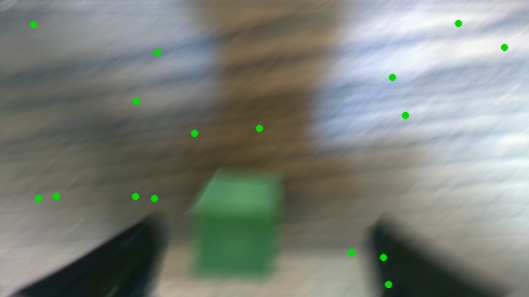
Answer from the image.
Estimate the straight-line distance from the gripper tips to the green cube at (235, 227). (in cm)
2.0 centimetres
